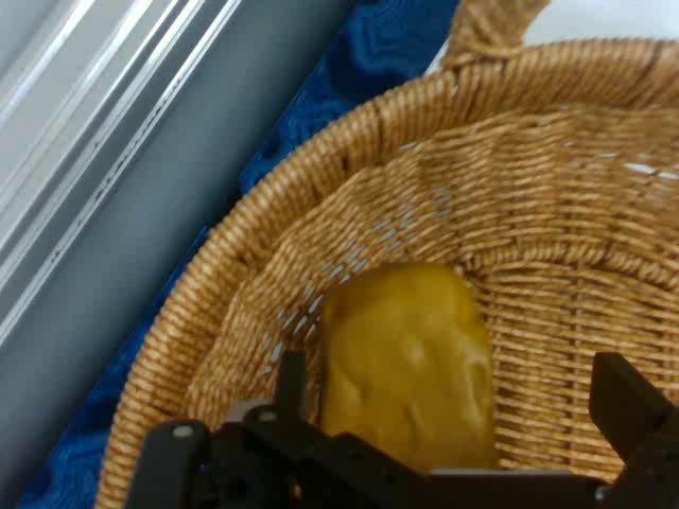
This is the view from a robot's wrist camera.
Q: Estimate depth: the yellow fruit seen at (408, 362).
A: Depth: 18.1 centimeters.
Q: Estimate depth: the spot at (66, 264).
A: Depth: 39.1 centimeters.
Q: Estimate depth: the spot at (512, 115).
A: Depth: 19.2 centimeters.
